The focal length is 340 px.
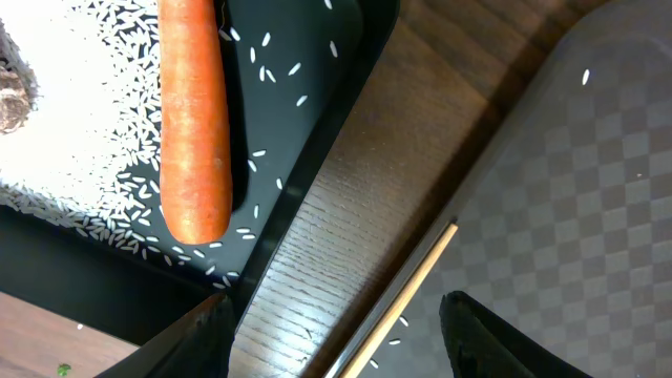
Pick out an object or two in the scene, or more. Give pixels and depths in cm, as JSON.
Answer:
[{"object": "orange carrot", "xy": [194, 116], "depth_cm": 13.9}]

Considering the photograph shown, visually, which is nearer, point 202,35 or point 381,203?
point 202,35

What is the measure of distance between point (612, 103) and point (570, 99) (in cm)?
2.1

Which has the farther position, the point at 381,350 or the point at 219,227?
the point at 381,350

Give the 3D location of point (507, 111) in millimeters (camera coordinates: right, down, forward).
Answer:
(83, -38, 167)

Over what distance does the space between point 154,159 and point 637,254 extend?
258mm

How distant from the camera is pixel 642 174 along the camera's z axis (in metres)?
0.173

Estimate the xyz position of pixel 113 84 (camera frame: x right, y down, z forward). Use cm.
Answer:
(-10.5, -4.9, 15.8)

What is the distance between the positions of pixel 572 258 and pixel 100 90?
25.4 centimetres

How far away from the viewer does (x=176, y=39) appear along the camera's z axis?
0.137m

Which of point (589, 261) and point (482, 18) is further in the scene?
point (589, 261)

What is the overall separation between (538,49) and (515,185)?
2.58 inches

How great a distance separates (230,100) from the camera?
16.1 cm

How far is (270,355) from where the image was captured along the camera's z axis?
0.652 feet

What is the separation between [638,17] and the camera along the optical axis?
0.153 m

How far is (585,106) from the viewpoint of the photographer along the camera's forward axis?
0.538 feet

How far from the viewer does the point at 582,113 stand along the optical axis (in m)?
0.165

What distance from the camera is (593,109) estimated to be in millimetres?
164
